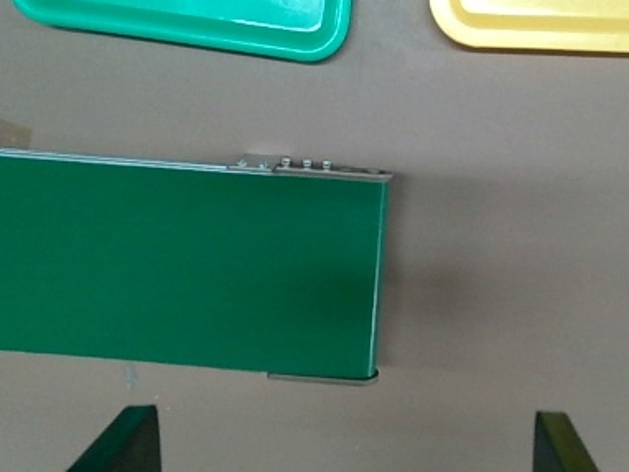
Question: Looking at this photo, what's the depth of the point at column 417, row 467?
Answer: About 570 mm.

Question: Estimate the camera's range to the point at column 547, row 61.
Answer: About 463 mm.

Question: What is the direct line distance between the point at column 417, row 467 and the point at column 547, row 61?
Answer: About 366 mm.

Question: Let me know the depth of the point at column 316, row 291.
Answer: About 470 mm.

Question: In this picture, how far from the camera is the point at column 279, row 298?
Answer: About 474 mm.

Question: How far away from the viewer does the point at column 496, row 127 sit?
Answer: About 482 mm.

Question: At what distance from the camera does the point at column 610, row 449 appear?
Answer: About 540 mm.

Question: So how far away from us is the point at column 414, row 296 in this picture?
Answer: About 528 mm.

